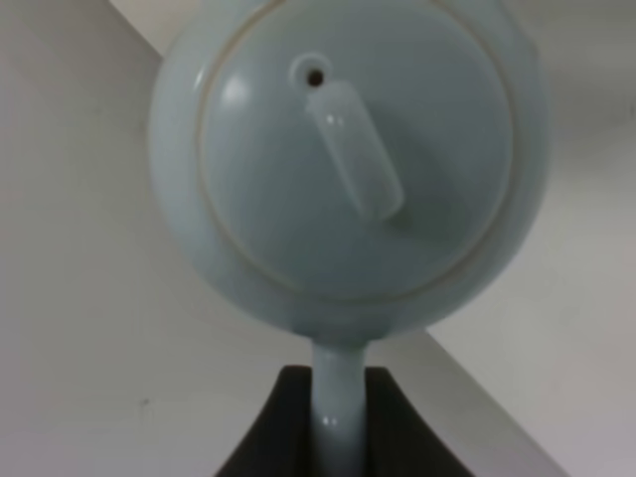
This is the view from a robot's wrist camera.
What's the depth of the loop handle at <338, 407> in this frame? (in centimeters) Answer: Roughly 9.8 cm
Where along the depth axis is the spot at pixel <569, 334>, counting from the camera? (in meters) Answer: Roughly 0.261 m
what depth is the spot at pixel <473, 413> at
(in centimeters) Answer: Roughly 34.9 cm
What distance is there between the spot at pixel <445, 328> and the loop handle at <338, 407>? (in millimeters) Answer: Roughly 226 mm
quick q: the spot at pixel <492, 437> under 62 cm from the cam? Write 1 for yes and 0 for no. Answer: 1
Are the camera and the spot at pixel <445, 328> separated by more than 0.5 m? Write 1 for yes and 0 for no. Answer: 0
